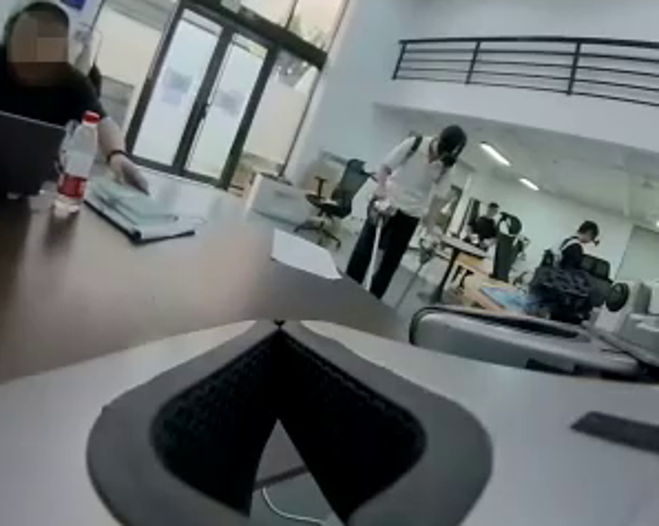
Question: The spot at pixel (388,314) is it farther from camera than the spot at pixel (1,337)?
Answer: yes

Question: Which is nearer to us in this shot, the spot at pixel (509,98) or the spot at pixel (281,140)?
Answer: the spot at pixel (509,98)

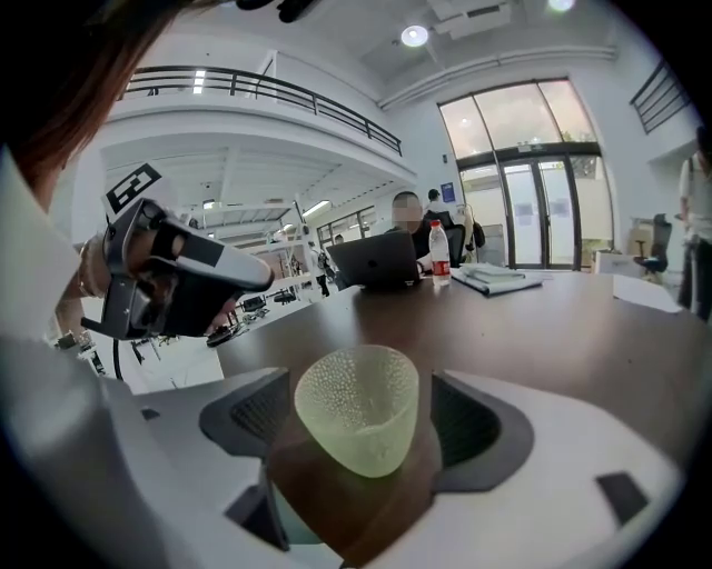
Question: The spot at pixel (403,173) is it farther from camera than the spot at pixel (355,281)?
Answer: yes

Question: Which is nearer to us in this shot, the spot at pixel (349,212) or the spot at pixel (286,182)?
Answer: the spot at pixel (286,182)

